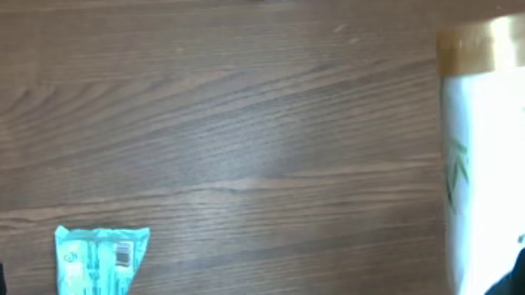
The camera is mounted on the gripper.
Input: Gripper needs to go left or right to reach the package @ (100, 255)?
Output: left
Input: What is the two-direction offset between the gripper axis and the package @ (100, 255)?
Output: left: 0.136 m, down: 0.246 m
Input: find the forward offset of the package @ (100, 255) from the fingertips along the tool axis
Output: 0.262 m
